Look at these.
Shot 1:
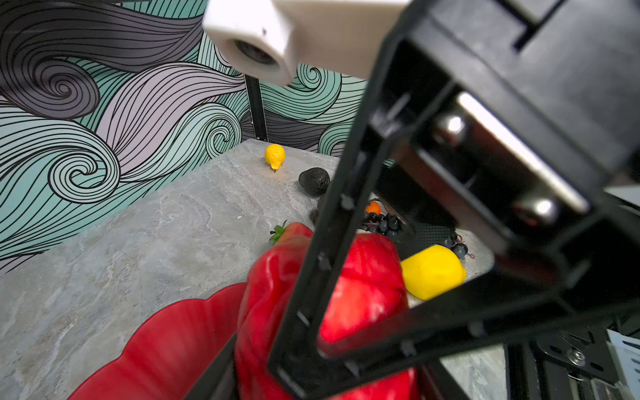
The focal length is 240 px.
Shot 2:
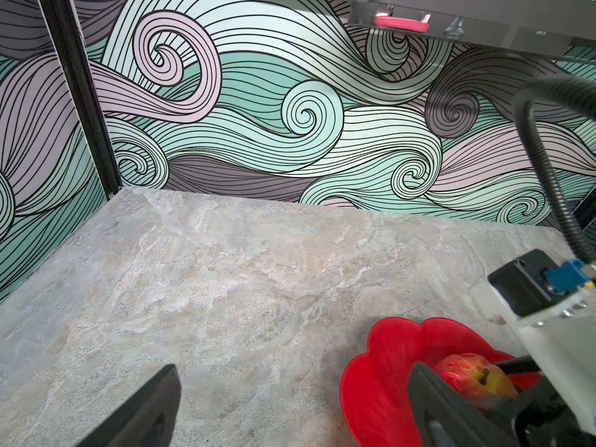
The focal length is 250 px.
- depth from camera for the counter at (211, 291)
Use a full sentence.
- As far as I can tell, the counter at (211, 291) is 38.1 cm from the camera.
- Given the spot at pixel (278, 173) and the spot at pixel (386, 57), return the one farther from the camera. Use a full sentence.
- Of the spot at pixel (278, 173) and the spot at pixel (386, 57), the one farther from the camera is the spot at pixel (278, 173).
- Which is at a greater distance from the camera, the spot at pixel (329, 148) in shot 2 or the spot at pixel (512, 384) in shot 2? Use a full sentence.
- Between the spot at pixel (329, 148) in shot 2 and the spot at pixel (512, 384) in shot 2, the object deeper in the scene is the spot at pixel (329, 148) in shot 2.
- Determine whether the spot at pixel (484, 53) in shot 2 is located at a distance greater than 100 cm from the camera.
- No.
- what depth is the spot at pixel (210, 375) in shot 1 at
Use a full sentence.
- From the lens, the spot at pixel (210, 375) in shot 1 is about 6.7 cm away.
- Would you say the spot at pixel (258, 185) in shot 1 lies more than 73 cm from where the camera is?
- No.
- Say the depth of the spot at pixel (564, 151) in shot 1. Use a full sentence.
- The spot at pixel (564, 151) in shot 1 sits 3.9 cm from the camera.
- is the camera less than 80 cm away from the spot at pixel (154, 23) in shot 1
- Yes.
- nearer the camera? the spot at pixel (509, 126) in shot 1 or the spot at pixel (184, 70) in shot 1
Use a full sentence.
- Of the spot at pixel (509, 126) in shot 1 and the spot at pixel (184, 70) in shot 1, the lower depth value goes to the spot at pixel (509, 126) in shot 1.
